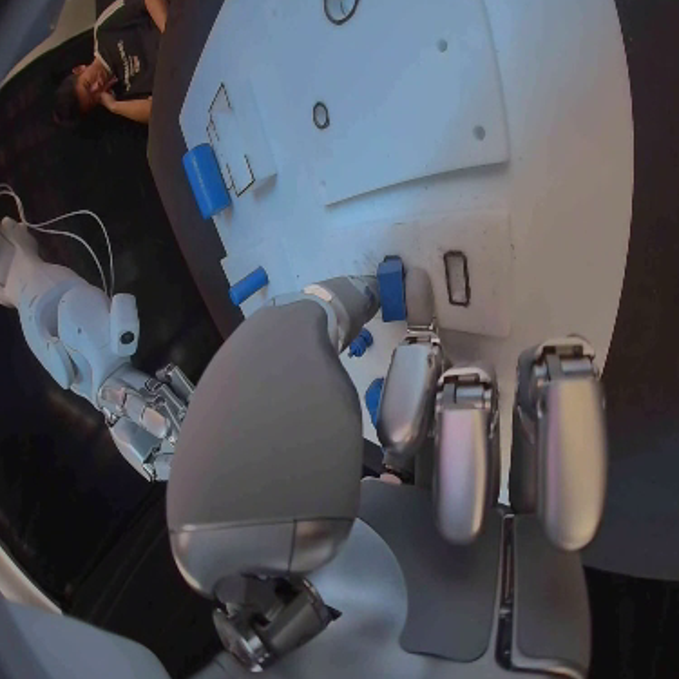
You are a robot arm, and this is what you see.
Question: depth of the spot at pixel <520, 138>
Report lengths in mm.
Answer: Around 67 millimetres.

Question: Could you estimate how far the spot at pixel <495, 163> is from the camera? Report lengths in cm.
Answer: Around 7.9 centimetres.

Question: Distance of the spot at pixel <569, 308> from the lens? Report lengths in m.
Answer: Around 0.081 metres.

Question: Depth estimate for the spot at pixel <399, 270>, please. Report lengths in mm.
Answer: Around 124 millimetres.

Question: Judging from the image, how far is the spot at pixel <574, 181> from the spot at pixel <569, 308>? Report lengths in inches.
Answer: Around 1.9 inches.

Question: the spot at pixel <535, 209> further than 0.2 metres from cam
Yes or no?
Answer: No.

